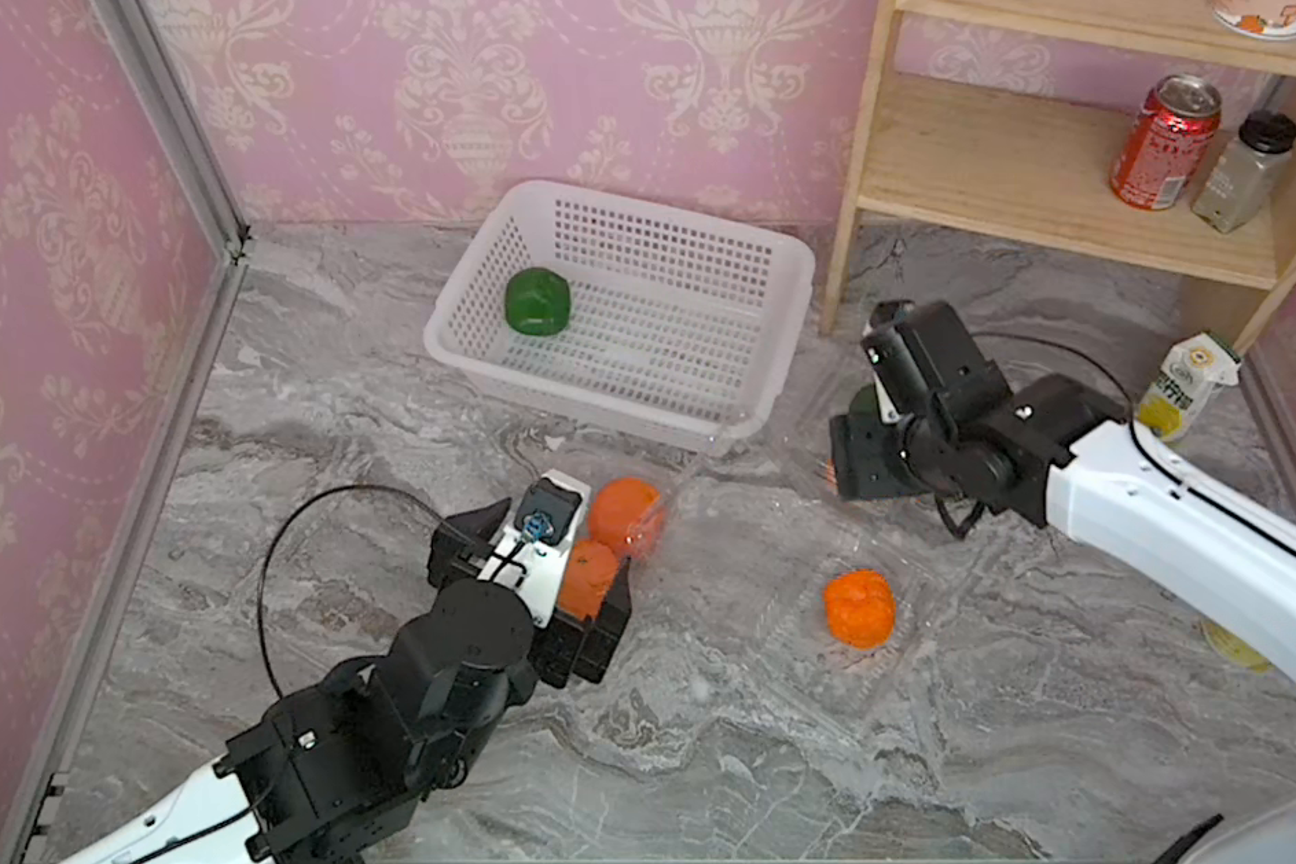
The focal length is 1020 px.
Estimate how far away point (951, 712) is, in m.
0.872
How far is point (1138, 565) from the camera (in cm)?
54.9
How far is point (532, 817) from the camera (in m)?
0.819
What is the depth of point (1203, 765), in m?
0.841
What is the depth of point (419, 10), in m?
1.034
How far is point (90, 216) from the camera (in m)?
0.988
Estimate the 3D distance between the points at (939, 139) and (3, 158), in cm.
85.0
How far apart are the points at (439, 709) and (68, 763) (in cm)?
53.7
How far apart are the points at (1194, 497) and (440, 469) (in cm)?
70.4
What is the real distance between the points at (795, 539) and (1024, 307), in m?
0.403
